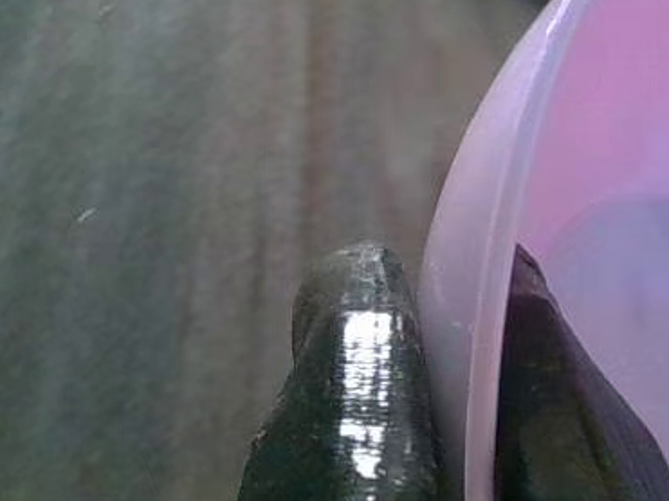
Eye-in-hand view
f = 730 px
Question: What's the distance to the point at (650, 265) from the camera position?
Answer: 5.0 in

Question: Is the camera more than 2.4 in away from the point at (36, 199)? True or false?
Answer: true

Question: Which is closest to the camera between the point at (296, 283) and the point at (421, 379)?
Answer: the point at (421, 379)

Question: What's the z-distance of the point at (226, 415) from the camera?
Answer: 4.2 in

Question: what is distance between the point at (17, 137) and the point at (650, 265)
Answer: 4.2 in

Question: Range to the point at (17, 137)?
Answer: 4.5 in

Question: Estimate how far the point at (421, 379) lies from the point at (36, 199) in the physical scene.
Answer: 2.8 in

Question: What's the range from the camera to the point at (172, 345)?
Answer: 4.3 in

